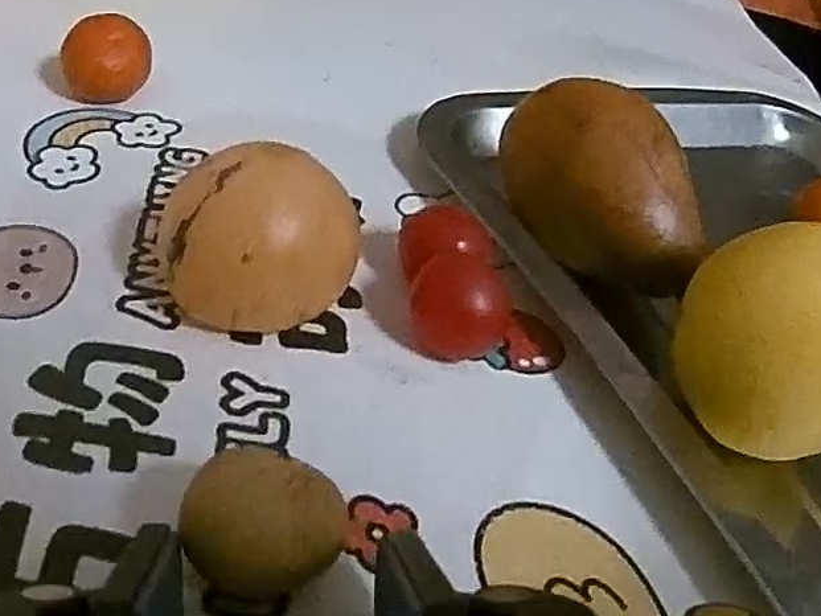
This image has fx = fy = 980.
The small orange at pixel (103, 53) or the tan round fruit at pixel (265, 238): which is wider in real life?
The tan round fruit
Could you check if the tan round fruit at pixel (265, 238) is to the left or right of the small orange at pixel (103, 53) in this image?
Right
The brown pear-shaped fruit at pixel (595, 172) is where the small orange at pixel (103, 53) has to end up. Which way does it move, left or right?
Right
